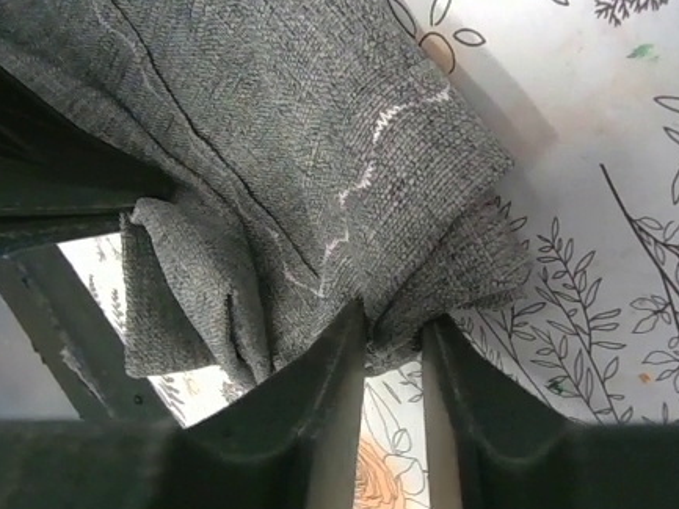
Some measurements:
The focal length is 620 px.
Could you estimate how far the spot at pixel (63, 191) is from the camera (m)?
0.152
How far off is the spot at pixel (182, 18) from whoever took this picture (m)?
0.156
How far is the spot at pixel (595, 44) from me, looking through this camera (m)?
0.102
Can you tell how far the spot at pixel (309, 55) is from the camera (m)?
0.130
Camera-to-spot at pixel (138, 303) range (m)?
0.165
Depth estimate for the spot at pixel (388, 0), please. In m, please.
0.126
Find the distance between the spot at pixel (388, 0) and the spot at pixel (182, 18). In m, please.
0.058
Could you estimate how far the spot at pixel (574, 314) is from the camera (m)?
0.127
